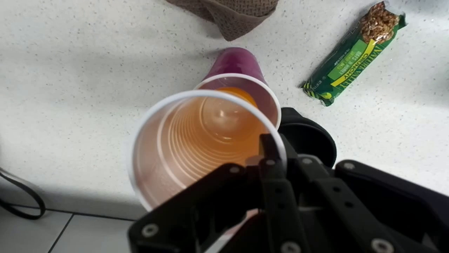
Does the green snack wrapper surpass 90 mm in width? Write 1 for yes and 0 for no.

0

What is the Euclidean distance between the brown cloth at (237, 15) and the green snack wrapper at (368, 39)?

153 mm

